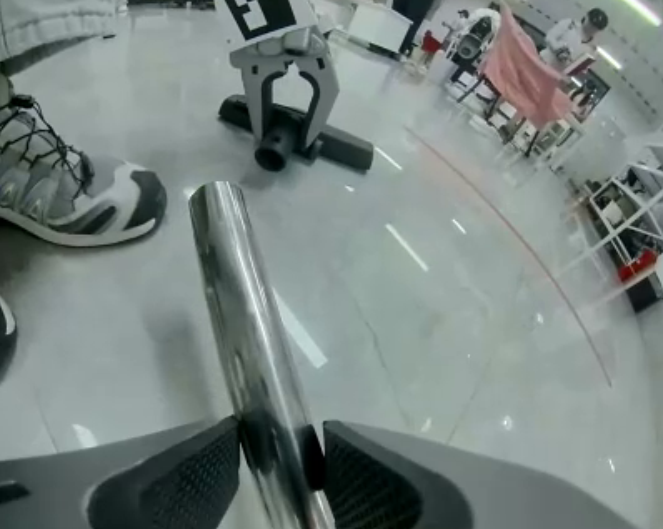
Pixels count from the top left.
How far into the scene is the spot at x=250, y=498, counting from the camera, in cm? 12.1
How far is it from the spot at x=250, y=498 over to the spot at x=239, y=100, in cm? 48.7
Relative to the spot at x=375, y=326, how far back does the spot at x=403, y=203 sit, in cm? 16.0
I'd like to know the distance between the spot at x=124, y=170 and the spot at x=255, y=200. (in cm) 14.2
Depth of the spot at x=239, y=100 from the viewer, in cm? 34.8
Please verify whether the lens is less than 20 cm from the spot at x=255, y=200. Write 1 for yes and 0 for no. 0
